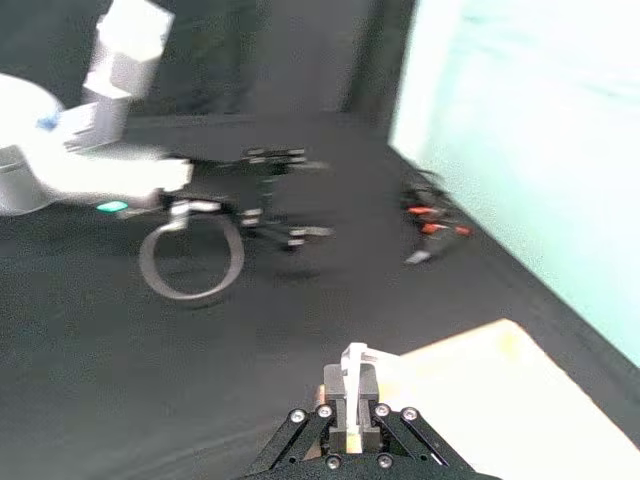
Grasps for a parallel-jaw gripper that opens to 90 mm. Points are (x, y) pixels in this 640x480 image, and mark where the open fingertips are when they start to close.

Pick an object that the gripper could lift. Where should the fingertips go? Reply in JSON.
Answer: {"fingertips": [[403, 210], [467, 220]]}

